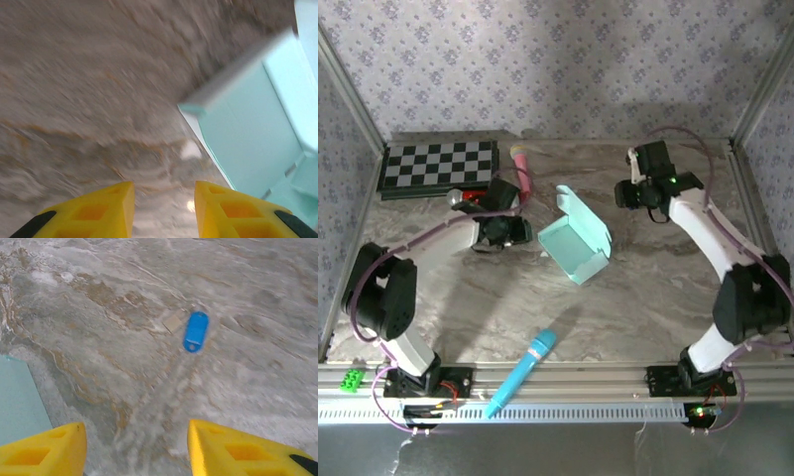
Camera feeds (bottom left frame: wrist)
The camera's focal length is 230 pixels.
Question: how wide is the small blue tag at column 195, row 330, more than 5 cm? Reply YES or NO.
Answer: NO

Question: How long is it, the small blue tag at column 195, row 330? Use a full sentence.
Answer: Tip to tip, the small blue tag at column 195, row 330 measures about 4.9 cm.

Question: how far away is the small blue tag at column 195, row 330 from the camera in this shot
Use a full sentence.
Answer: Seen from the camera, the small blue tag at column 195, row 330 lies at a depth of 26.3 cm.

